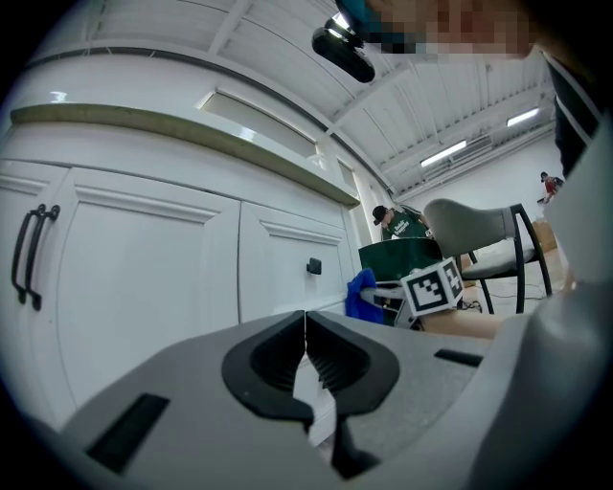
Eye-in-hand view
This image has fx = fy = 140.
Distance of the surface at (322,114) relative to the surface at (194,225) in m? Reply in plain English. Approximately 2.431 m.
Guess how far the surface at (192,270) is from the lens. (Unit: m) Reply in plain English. Its depth is about 0.155 m.
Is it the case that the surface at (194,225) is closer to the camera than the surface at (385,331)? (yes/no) no
